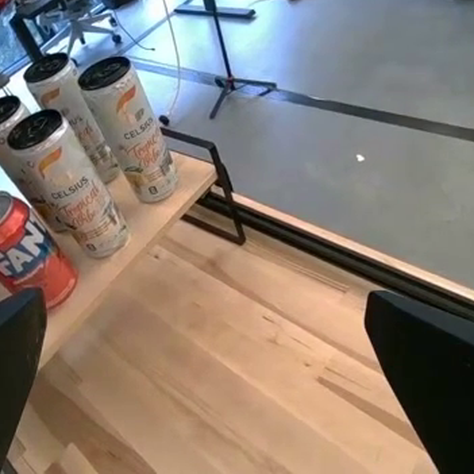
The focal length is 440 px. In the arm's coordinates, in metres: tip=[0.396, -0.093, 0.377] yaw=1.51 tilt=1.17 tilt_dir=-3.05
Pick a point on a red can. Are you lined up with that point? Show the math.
Red can: pixel (10, 243)
Where the gripper would land if lowered vertically: below the image
Offset right in the image ≈ -0.204 m
Offset up in the image ≈ 0.194 m
Image right, in the arm's axes = (cos(yaw), sin(yaw)) = (cos(1.51), sin(1.51)) = (0.061, 0.998)
Image up, in the arm's axes = (-sin(yaw), cos(yaw)) = (-0.998, 0.061)
Move = offset right × image right + offset up × image up = -0.204 × (0.061, 0.998) + 0.194 × (-0.998, 0.061) = (-0.206, -0.192) m
Goal = tip + move = (0.396, -0.093) + (-0.206, -0.192) = (0.190, -0.285) m
Length of the move = √((-0.206)² + (-0.192)²) = 0.282 m
Lined up (within 0.02 m)? 0.282 ≥ 0.02, so no
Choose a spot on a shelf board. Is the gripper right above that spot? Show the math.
Shelf board: pixel (150, 218)
Where the gripper would land if lowered vertically: below the image
Offset right in the image ≈ -0.119 m
Offset up in the image ≈ 0.297 m
Image right, in the arm's axes = (cos(yaw), sin(yaw)) = (cos(1.51), sin(1.51)) = (0.061, 0.998)
Image up, in the arm's axes = (-sin(yaw), cos(yaw)) = (-0.998, 0.061)
Move = offset right × image right + offset up × image up = -0.119 × (0.061, 0.998) + 0.297 × (-0.998, 0.061) = (-0.304, -0.101) m
Goal = tip + move = (0.396, -0.093) + (-0.304, -0.101) = (0.092, -0.194) m
Length of the move = √((-0.304)² + (-0.101)²) = 0.320 m
Lined up (within 0.02 m)? 0.320 ≥ 0.02, so no
